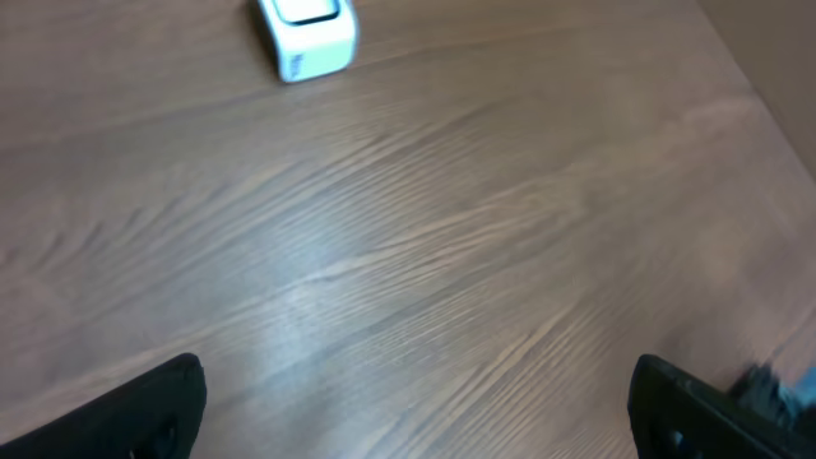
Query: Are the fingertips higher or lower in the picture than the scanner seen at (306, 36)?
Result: lower
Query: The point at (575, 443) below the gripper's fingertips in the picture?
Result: yes
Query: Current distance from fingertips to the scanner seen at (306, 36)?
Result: about 16.5 in
